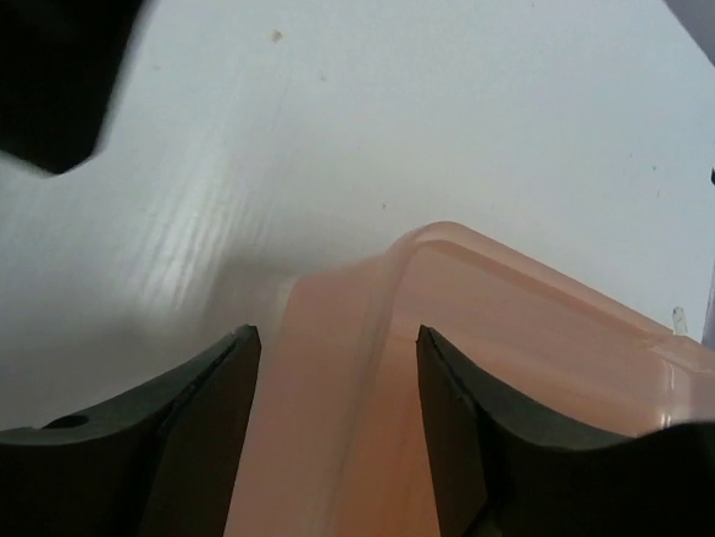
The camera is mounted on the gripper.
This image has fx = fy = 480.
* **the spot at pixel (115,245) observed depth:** 0.194 meters.
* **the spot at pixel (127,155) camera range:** 0.197 meters.
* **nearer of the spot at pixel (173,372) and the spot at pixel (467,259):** The spot at pixel (173,372).
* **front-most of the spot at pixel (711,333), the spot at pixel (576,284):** The spot at pixel (576,284).
